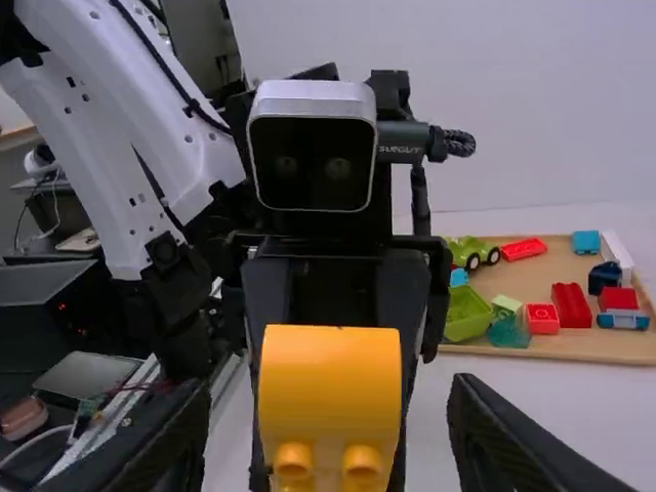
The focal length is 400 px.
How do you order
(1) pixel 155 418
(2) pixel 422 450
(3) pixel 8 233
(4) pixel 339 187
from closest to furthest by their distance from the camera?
(1) pixel 155 418 < (4) pixel 339 187 < (2) pixel 422 450 < (3) pixel 8 233

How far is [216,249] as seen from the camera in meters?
0.28

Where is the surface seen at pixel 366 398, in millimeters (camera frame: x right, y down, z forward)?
(8, 31, 86)

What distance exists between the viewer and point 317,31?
716 mm

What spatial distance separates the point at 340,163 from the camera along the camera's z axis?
13.6cm

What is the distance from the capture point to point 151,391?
0.46 meters

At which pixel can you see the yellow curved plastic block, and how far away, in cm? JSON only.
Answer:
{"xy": [330, 384], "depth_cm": 8.6}

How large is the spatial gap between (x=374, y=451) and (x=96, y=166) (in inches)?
13.36

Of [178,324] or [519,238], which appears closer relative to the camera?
[178,324]

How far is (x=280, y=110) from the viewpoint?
0.12 m

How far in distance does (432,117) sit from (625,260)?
394 millimetres

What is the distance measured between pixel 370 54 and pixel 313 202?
2.159 ft

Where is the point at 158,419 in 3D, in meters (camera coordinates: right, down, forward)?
(-0.030, 0.030, 0.071)

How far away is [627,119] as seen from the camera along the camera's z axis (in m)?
0.66

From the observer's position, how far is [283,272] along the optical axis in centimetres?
15.5

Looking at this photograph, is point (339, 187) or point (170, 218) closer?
point (339, 187)

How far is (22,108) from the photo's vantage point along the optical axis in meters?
0.32

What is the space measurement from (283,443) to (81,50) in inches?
11.43
